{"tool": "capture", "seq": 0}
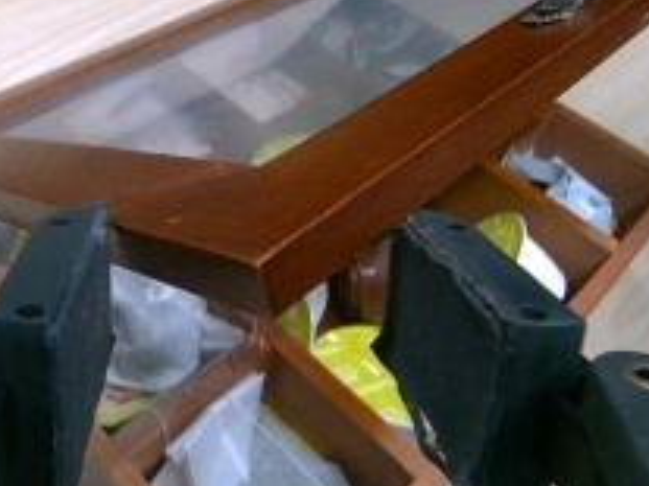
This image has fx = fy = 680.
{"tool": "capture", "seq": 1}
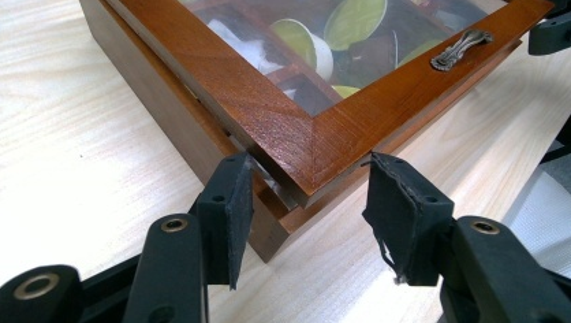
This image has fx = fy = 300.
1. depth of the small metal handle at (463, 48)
The distance from the camera to the small metal handle at (463, 48) is 15.5 centimetres.
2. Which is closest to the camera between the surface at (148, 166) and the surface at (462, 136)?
Comparing the surface at (148, 166) with the surface at (462, 136), the nearer to the camera is the surface at (148, 166).
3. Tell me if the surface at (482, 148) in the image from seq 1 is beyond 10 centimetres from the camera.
yes
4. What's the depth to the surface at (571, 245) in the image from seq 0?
The surface at (571, 245) in the image from seq 0 appears at a camera distance of 27.7 centimetres.
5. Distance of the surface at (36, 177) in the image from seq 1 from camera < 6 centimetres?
no
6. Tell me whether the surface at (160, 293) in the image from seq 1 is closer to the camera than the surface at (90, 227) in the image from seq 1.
yes
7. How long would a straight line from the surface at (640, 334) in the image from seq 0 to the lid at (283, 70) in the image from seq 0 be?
The surface at (640, 334) in the image from seq 0 and the lid at (283, 70) in the image from seq 0 sit about 19.9 centimetres from each other.
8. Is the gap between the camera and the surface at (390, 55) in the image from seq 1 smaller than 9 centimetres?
no
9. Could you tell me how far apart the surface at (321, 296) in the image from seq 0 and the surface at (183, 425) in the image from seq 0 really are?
As the crow flies, the surface at (321, 296) in the image from seq 0 to the surface at (183, 425) in the image from seq 0 is 7.3 centimetres.
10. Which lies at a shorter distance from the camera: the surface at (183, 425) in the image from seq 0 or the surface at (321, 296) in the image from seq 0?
Between the surface at (183, 425) in the image from seq 0 and the surface at (321, 296) in the image from seq 0, the one more in the foreground is the surface at (183, 425) in the image from seq 0.
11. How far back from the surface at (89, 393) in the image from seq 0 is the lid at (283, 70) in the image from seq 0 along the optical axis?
The lid at (283, 70) in the image from seq 0 sits deeper in the scene than the surface at (89, 393) in the image from seq 0, by 14.0 centimetres.
